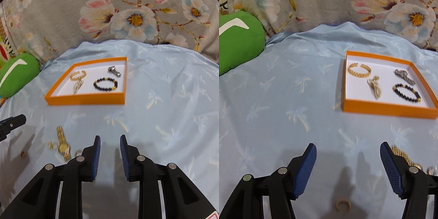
Question: How far do you reckon the floral blanket seen at (390, 4) is from the orange tray seen at (390, 108), in centimetres? Say it as you would aloud.
Answer: Forty-one centimetres

Question: Kindly provide the distance between point (427, 111) and point (363, 92). I need it in centimetres. Say it as you would aloud.
Answer: Fourteen centimetres

Question: Estimate the true distance between point (260, 167) and point (247, 83). I need it in centimetres. Say it as you would aloud.
Answer: Twenty-two centimetres

Question: How far from point (430, 126) is point (241, 80), in centimetres? Say it as you would aloud.
Answer: Forty-six centimetres

Question: What's the depth to the orange tray seen at (390, 108), in centimetres? Say it as you would aloud.
Answer: Twenty-one centimetres

Question: What's the distance from my viewpoint to the floral blanket seen at (390, 4), in centimetres? Say it as you would aloud.
Answer: Thirty-two centimetres

